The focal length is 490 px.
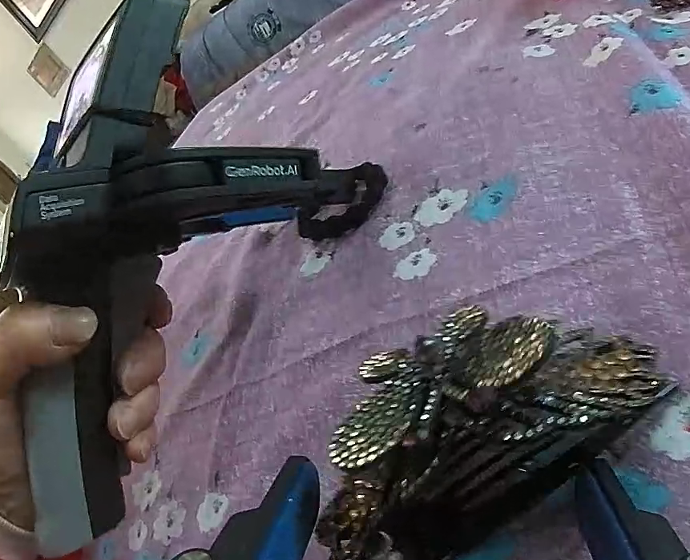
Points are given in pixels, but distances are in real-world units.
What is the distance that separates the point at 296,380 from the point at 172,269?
0.226 meters

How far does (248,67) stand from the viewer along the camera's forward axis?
5.877 ft

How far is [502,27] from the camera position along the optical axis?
0.318m

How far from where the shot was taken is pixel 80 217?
5.61 inches

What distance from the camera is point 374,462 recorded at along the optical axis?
105 millimetres

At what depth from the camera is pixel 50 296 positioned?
0.508 feet

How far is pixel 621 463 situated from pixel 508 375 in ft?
0.141

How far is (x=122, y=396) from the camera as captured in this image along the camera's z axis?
0.567ft

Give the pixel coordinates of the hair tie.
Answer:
(347, 208)

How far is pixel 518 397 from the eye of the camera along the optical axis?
10.4 cm

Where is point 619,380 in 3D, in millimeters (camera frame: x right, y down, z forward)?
(66, 23, 104)

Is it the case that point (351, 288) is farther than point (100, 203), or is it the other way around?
point (351, 288)

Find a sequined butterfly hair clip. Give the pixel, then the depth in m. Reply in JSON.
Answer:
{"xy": [478, 416], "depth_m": 0.103}

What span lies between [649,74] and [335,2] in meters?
1.590

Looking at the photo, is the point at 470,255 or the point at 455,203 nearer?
the point at 470,255

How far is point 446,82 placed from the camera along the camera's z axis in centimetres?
30.4

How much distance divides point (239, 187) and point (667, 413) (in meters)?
0.157

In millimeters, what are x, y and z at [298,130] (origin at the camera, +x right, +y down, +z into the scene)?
(-43, -128, 410)

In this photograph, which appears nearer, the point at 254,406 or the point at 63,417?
the point at 63,417
